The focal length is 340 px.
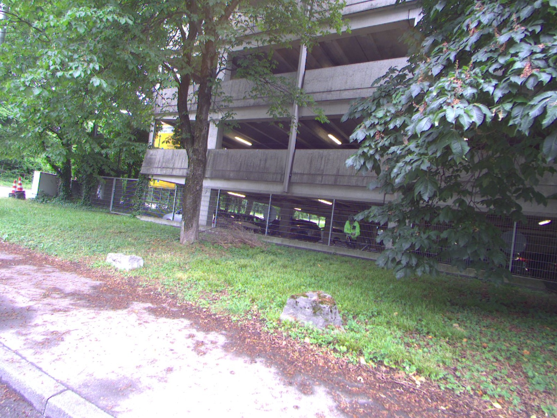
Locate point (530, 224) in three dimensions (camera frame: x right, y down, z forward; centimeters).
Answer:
(298, 18, 422)

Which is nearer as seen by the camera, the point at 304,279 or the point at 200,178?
the point at 304,279

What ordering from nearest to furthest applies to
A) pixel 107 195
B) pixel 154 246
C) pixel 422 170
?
pixel 422 170, pixel 154 246, pixel 107 195

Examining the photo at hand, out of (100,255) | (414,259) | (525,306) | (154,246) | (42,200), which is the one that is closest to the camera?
(414,259)

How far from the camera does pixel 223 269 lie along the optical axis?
6.58 metres

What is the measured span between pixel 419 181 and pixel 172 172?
13575 mm

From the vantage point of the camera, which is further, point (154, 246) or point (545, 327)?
point (154, 246)

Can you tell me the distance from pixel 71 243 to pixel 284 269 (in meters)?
5.17

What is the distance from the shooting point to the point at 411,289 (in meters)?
6.50

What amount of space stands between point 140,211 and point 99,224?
5.14 meters

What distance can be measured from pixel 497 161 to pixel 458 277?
6459 millimetres

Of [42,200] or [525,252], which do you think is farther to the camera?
[42,200]

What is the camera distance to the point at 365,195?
11400 mm

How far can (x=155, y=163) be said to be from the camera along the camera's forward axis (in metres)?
16.2

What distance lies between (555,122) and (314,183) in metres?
9.76

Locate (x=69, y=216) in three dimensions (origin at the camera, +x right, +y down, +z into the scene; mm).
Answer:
(-8286, 275, 13234)

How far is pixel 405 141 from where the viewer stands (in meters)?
4.05

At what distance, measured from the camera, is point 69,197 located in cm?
1918

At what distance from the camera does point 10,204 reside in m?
14.4

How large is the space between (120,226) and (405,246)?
9.93 meters

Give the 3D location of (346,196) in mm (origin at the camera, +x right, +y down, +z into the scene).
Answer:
(2271, -395, 11707)

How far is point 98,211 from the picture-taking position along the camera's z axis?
1753cm

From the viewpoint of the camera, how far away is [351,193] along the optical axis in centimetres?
1162
